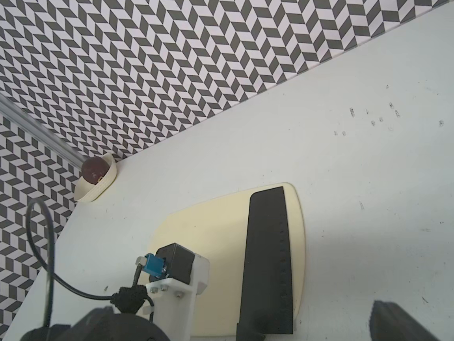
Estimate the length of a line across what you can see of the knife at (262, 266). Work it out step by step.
Physical span ≈ 5.8 cm
Opposite edges: (244, 266), (291, 266)
Apparent span = 291 − 244 = 47 px
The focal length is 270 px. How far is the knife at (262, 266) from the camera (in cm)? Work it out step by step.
Distance = focal length × physical span ÷ apparent span = 270 × 5.8 ÷ 47 = 33.3 cm
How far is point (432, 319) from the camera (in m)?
0.219
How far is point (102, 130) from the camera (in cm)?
78.2
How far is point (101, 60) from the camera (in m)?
0.618
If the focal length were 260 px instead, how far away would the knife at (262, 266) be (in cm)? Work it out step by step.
Distance = focal length × physical span ÷ apparent span = 260 × 5.8 ÷ 47 = 32.1 cm
